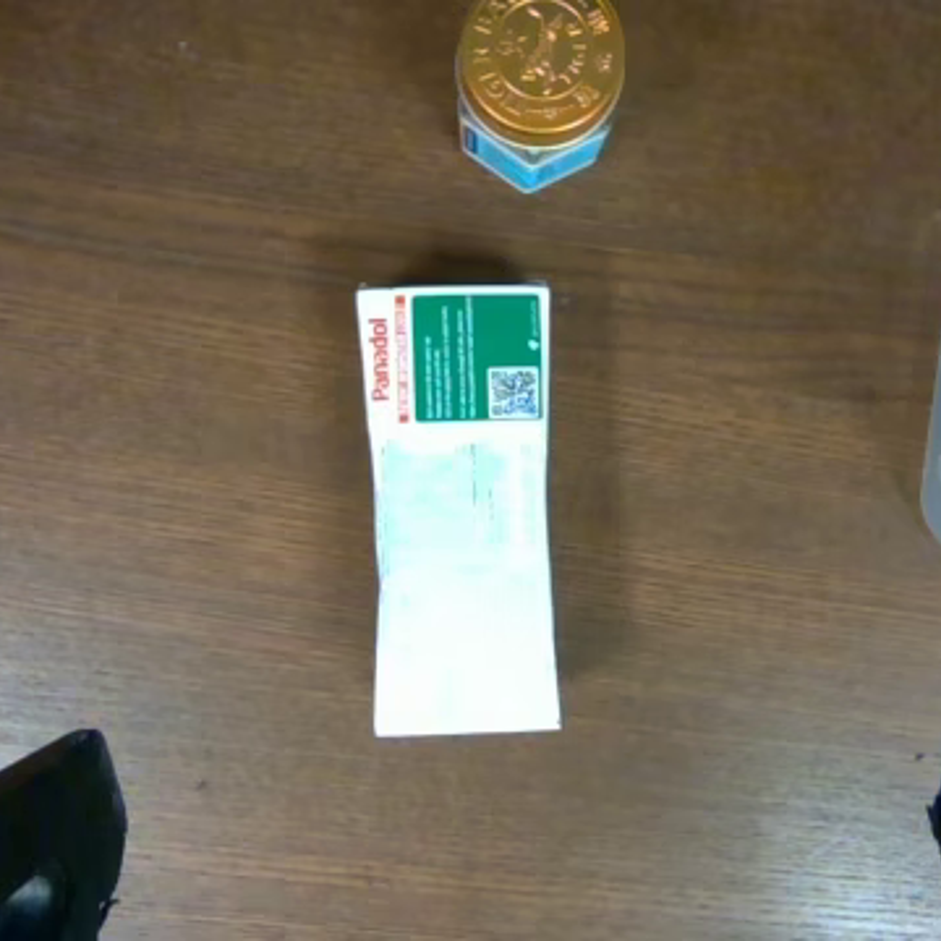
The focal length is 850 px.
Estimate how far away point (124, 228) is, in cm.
24.4
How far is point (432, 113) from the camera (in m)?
0.247
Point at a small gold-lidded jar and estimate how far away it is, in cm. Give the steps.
Location: (539, 61)
Edge pixels: (461, 96), (618, 96)
Size in pixels = 618 - 461 = 157 px
True size ≈ 3.7 cm
Distance = focal length * true size / size in pixels = 850 * 3.7 / 157 = 20.0 cm
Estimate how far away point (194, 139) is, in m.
0.244
